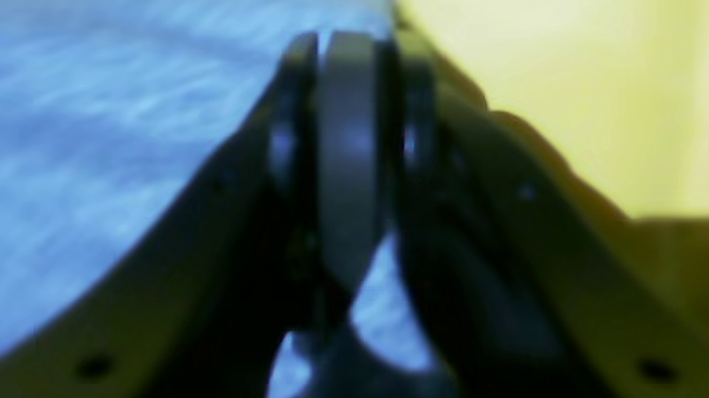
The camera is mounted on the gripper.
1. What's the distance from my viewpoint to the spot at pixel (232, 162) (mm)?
90mm.
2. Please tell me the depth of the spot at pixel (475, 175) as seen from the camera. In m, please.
0.085m.
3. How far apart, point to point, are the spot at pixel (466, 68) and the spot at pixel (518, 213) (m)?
0.117m.
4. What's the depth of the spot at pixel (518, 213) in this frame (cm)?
7.9cm.
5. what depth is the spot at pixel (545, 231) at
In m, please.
0.077m.
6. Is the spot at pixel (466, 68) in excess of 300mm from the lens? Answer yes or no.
No.
